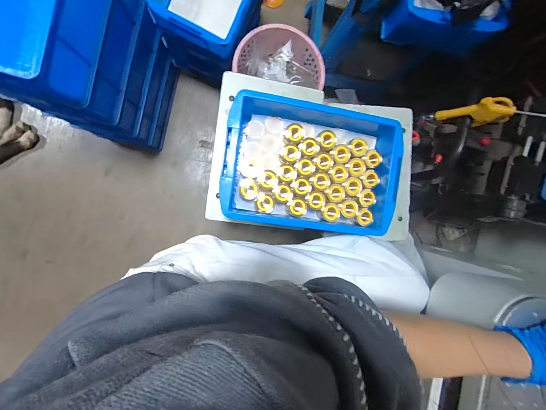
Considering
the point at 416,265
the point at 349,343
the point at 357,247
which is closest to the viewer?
the point at 349,343

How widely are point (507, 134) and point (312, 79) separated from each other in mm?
574

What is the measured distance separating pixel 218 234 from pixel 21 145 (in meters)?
0.756

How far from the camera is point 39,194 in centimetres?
92.7

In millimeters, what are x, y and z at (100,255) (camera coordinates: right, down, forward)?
(-645, 189, 910)

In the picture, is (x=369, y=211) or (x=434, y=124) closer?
(x=369, y=211)

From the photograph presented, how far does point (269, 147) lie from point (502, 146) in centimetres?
63.3

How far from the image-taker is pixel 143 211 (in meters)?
0.931

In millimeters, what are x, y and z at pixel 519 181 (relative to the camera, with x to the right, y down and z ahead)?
(616, -59, 608)

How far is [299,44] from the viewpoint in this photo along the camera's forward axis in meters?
0.778

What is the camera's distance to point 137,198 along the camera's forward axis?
3.081ft

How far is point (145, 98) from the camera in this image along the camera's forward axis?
2.362 ft

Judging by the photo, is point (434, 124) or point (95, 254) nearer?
point (434, 124)

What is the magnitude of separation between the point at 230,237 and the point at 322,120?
57.2cm

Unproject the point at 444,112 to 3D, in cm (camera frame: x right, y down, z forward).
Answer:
(41.9, -22.5, 59.2)

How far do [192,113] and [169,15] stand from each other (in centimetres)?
33.9

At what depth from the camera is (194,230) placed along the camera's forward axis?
91.7cm

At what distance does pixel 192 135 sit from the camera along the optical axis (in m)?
0.954

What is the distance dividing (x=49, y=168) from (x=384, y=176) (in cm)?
116.0

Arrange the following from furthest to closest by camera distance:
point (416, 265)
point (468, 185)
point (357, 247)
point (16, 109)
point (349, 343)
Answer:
point (16, 109)
point (468, 185)
point (416, 265)
point (357, 247)
point (349, 343)

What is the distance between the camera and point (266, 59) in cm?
84.5

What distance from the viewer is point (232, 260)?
0.424m

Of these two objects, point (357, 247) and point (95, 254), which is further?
point (95, 254)
